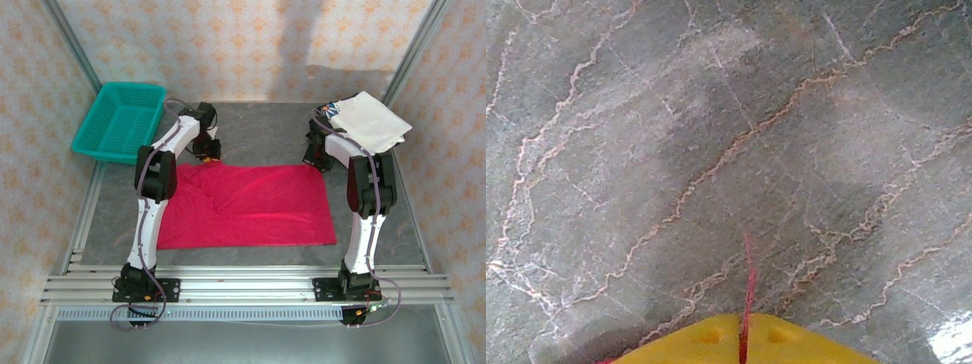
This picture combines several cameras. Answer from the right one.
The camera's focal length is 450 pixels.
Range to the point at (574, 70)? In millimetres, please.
98
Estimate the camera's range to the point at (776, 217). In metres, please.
0.101
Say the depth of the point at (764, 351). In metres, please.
0.074
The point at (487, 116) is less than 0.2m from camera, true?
yep
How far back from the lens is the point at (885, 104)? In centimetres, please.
9.4
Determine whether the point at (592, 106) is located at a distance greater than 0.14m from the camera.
nope
